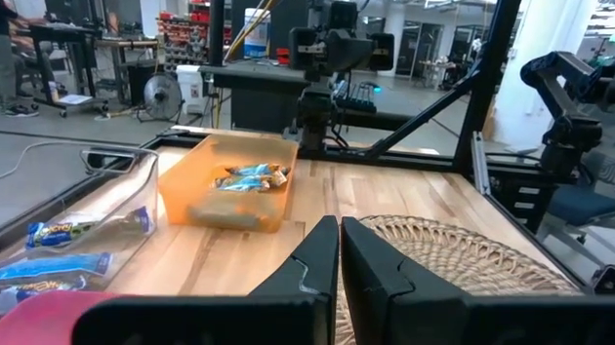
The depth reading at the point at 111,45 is 3900 mm.
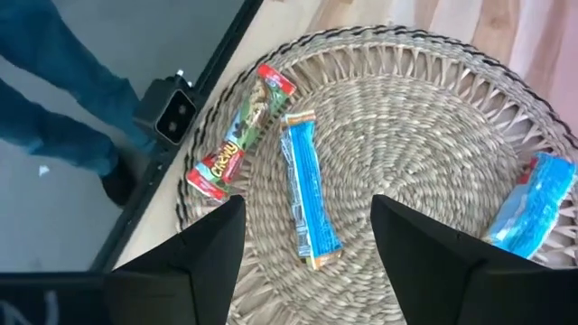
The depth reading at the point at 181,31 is 1343 mm.
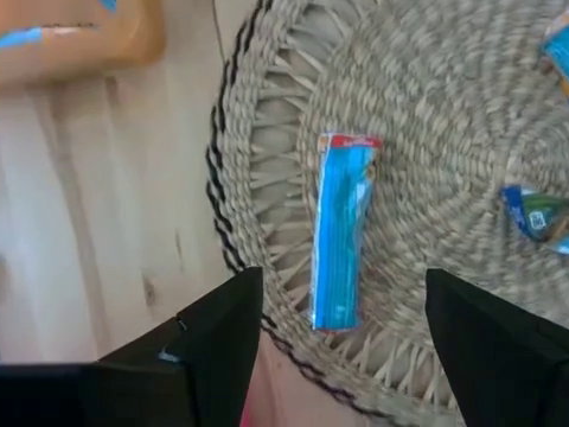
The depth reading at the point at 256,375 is 267 mm.
